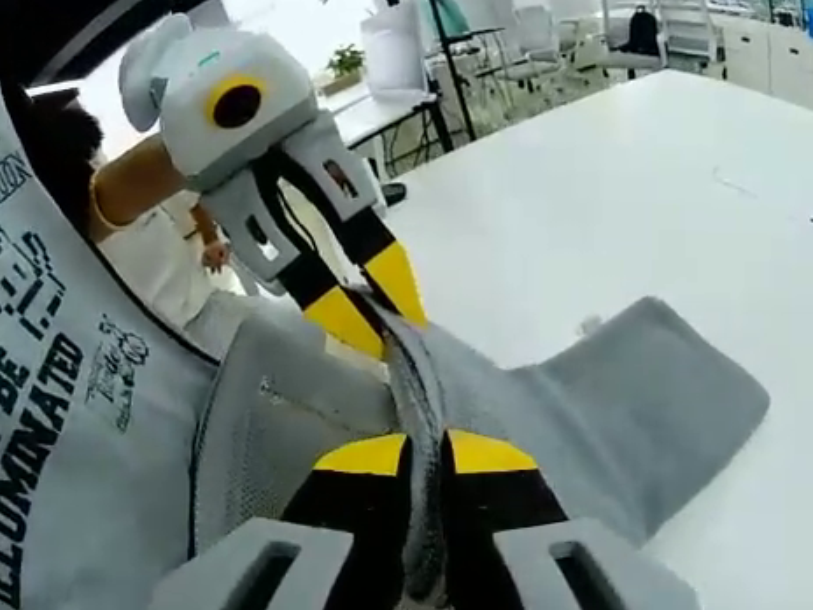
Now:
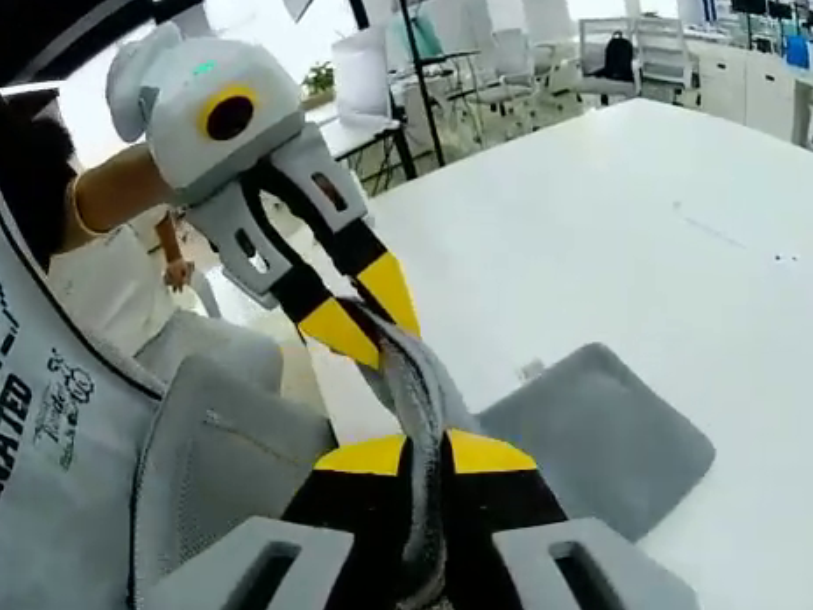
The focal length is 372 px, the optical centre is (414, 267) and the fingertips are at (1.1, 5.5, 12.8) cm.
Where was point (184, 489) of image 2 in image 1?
[246, 457]
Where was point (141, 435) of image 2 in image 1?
[199, 399]
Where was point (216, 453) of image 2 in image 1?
[277, 419]
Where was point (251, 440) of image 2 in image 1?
[310, 408]
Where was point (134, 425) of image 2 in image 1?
[190, 389]
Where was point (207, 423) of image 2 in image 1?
[265, 389]
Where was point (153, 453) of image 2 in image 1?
[212, 418]
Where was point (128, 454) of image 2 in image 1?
[186, 418]
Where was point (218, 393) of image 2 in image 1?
[275, 359]
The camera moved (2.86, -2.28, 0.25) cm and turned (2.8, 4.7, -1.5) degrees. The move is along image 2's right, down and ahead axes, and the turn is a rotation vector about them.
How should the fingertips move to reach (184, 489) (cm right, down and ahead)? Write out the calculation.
In image 1: (246, 457)
Lens distortion: too large to triangulate
Depth ≈ 19.1 cm
Right of the camera ≈ -16.5 cm
Down from the camera ≈ 15.9 cm
From the fingertips = (right, down, depth) - fingertips = (-16.5, 15.9, 19.1) - (1.1, 5.5, 12.8) = (-17.6, 10.4, 6.3) cm
Would the fingertips close on that exact spot? no
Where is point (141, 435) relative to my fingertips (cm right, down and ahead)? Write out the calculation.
In image 1: (199, 399)
Lens distortion: too large to triangulate
Depth ≈ 19.8 cm
Right of the camera ≈ -20.4 cm
Down from the camera ≈ 12.5 cm
From the fingertips = (right, down, depth) - fingertips = (-20.4, 12.5, 19.8) - (1.1, 5.5, 12.8) = (-21.5, 7.0, 7.0) cm
Would the fingertips close on that exact spot? no
